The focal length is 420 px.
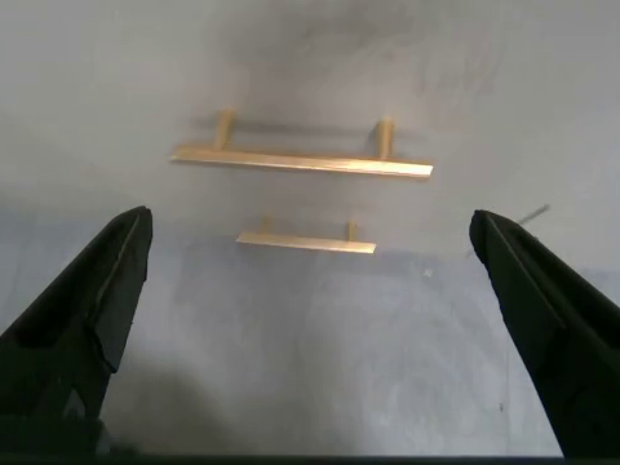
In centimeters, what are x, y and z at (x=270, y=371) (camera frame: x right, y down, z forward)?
(-5.5, 19.3, 58.3)

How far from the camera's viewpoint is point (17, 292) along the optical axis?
631 mm

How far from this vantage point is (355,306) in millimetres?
609

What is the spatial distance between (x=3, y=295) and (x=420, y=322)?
63.8 cm

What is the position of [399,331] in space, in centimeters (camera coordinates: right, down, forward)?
(12.4, 13.8, 59.8)

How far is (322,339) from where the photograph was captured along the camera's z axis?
0.596 m

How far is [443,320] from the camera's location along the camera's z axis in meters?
0.602

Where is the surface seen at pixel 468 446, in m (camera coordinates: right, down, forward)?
(0.207, 0.281, 0.566)

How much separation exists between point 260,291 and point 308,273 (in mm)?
75

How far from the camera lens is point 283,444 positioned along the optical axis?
22.88 inches

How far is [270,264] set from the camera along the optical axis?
24.78 inches

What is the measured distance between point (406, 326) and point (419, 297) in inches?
1.77

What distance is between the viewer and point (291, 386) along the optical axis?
577 mm

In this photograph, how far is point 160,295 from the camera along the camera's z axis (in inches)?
24.25

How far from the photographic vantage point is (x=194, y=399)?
581 mm

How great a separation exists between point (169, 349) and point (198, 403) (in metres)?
0.085
